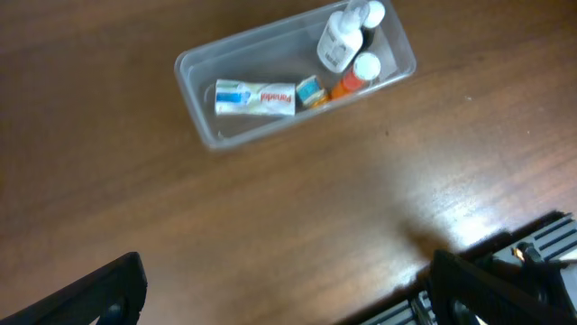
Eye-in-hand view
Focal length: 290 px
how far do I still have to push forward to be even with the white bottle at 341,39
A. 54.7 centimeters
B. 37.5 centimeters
B. 37.5 centimeters
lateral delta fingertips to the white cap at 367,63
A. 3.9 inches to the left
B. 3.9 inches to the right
B. 3.9 inches to the right
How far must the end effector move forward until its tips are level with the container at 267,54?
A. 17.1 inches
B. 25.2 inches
A. 17.1 inches
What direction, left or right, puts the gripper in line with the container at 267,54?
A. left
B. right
A. left
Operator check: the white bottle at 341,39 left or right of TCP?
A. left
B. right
B. right
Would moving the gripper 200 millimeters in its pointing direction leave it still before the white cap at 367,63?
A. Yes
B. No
A. Yes
